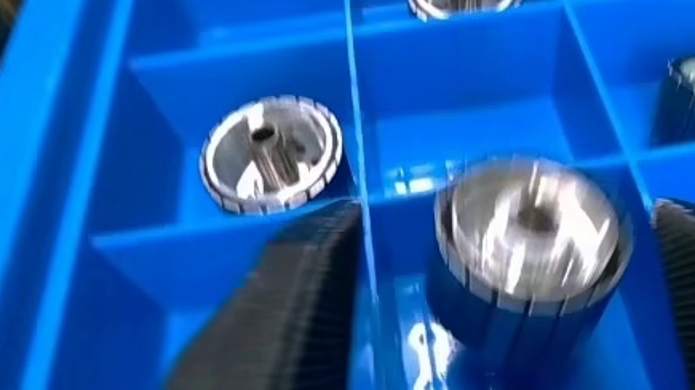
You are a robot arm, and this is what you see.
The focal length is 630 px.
true width of the metal roller at pixel (529, 264)	1.5 in.
